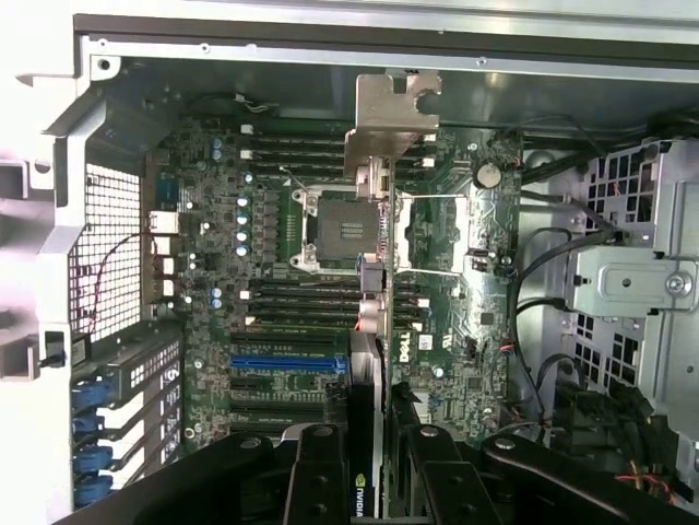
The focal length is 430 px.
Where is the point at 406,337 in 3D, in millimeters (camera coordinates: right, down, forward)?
(51, 61, 375)

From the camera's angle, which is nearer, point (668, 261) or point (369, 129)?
point (369, 129)

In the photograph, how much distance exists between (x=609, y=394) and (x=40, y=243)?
49.6 centimetres

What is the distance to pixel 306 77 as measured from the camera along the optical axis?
0.787 ft

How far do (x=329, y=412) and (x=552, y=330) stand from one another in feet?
1.068

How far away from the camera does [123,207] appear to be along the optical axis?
302 mm

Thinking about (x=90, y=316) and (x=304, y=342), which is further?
(x=304, y=342)

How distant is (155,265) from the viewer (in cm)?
34.9

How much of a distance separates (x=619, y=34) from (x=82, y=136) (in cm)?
28.0

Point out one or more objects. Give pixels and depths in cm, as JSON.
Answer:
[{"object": "gpu", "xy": [374, 329], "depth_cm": 15.5}]

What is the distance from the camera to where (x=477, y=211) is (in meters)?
0.364

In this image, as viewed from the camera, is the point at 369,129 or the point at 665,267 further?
the point at 665,267

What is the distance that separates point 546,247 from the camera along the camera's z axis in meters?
0.374

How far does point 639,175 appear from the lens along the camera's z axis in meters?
0.307

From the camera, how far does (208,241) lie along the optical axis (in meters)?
0.365

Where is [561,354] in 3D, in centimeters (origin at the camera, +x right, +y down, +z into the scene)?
(18.3, 7.5, 36.6)

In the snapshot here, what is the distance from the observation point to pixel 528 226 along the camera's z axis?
0.376m

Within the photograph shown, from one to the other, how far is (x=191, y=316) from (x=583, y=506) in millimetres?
343
